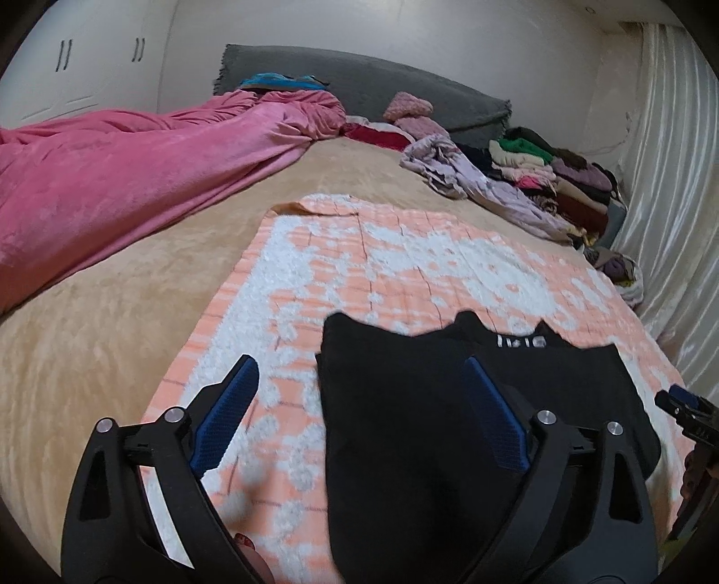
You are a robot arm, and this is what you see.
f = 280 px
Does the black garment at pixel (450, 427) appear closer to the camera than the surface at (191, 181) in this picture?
Yep
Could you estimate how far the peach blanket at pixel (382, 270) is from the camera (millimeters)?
About 362mm.
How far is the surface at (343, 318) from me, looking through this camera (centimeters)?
The camera is 21.2cm from the surface at (343, 318).
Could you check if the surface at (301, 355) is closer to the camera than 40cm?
Yep
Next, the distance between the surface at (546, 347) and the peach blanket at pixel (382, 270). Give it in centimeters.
Looks like 23.6cm.
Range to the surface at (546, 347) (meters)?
Estimated at 0.277m.
